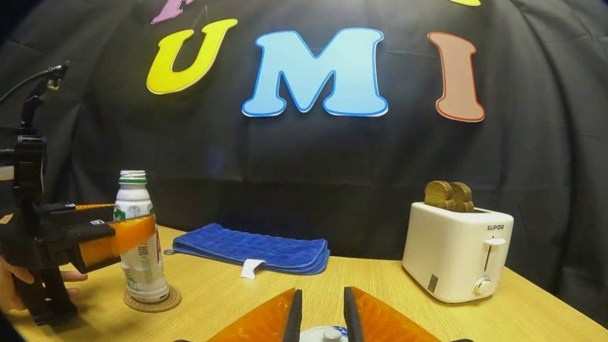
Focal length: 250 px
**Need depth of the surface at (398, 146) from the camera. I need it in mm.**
525

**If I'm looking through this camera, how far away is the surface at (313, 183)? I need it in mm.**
560

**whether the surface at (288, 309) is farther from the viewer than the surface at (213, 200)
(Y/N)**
N.

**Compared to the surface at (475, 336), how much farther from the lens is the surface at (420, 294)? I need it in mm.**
153

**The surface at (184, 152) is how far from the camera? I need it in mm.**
609

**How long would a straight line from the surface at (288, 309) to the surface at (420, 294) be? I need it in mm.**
337

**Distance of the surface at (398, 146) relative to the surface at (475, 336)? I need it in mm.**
463

